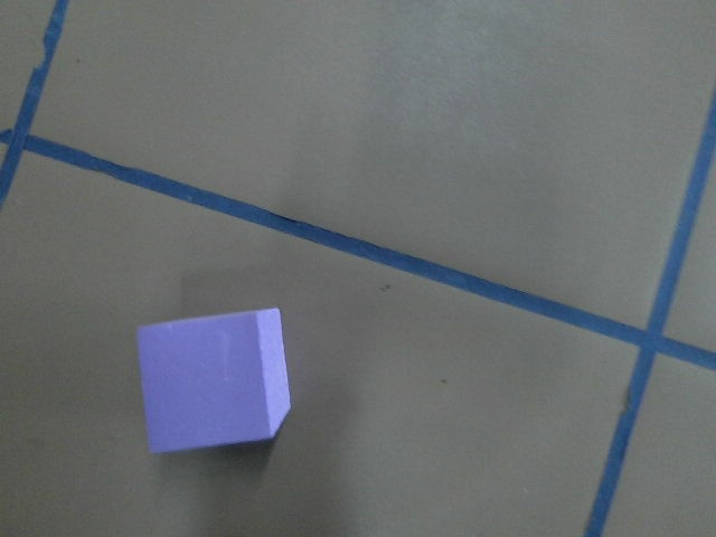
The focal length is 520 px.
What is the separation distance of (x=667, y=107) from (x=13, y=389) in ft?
1.411

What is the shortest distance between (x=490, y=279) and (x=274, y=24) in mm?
204

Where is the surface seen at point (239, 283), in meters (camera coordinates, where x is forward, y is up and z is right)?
(0.311, -0.010, -0.072)

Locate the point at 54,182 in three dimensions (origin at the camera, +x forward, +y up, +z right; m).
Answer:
(0.314, 0.051, -0.186)

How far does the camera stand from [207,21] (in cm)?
31.8

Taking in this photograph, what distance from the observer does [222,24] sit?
31.7 centimetres

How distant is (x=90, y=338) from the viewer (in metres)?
0.310

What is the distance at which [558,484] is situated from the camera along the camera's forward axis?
1.005ft

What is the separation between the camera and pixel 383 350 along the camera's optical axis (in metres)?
0.310

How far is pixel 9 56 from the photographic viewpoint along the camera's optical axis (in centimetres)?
31.8

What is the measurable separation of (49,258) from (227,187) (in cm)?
11.6

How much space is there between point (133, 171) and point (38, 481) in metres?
0.194

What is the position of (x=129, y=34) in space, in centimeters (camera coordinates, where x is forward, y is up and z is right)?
(31.8, 14.3, -14.2)

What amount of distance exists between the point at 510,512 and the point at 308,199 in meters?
0.222

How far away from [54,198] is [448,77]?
0.822 ft

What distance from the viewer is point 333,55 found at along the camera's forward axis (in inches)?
12.45

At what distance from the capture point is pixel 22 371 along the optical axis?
0.310 meters

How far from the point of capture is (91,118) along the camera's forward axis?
316mm
